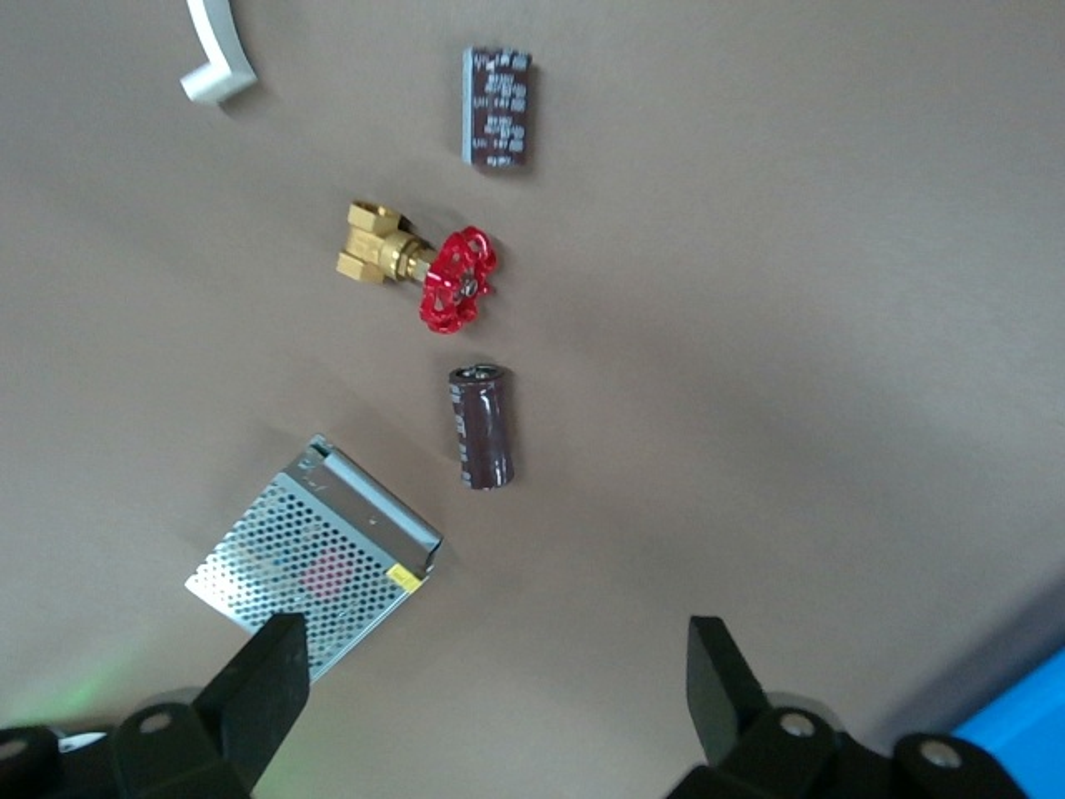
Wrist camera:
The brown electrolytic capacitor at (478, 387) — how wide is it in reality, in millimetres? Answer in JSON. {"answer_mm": 25}
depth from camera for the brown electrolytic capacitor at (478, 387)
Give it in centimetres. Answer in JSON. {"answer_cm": 32.7}
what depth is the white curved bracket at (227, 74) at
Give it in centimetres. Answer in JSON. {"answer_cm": 28.5}
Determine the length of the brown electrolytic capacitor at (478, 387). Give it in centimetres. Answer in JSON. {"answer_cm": 6.6}
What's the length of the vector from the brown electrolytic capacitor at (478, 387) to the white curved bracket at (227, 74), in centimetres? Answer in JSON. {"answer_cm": 18.1}
